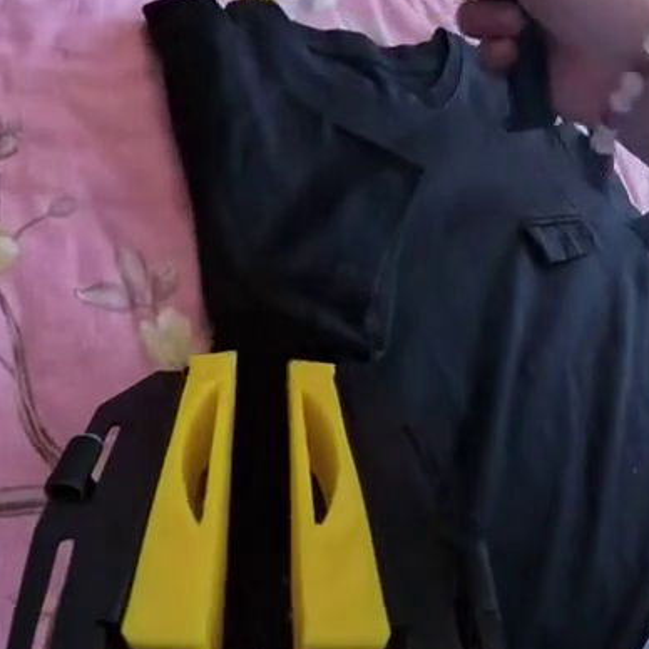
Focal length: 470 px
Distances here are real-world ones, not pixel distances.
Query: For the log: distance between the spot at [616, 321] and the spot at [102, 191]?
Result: 37.0 centimetres
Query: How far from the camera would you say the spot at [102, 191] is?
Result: 19.5 centimetres
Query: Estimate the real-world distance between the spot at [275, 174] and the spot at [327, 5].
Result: 21.7 centimetres
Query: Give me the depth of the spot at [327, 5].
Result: 34.7 centimetres
